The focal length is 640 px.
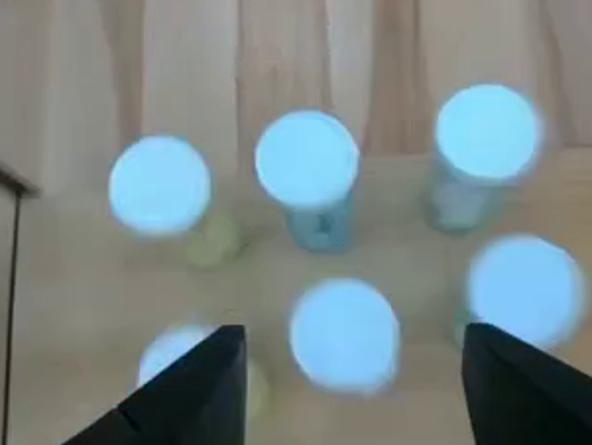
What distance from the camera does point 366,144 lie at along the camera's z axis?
27.9 cm

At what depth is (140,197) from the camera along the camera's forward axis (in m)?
0.168

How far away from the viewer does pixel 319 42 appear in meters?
0.296

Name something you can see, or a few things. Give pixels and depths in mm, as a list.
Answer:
- white-capped bottle (343, 333): 153 mm

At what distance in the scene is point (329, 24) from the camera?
298mm

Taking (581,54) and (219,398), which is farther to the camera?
(581,54)

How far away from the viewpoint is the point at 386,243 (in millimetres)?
220

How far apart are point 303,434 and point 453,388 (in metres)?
0.051

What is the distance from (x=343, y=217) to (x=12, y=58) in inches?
7.90

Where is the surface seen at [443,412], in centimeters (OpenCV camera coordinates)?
(4.7, 6.1, 20.3)

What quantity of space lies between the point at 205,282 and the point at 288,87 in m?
0.110

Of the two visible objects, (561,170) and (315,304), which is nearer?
(315,304)

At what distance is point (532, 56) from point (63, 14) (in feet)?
0.722

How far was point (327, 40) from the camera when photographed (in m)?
0.296

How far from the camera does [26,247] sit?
0.768 feet

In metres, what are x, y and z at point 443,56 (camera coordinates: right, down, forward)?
(0.066, -0.074, 0.288)

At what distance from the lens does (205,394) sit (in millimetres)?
77

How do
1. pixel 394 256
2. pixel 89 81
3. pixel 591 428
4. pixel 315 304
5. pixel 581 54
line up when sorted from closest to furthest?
pixel 591 428
pixel 315 304
pixel 394 256
pixel 581 54
pixel 89 81
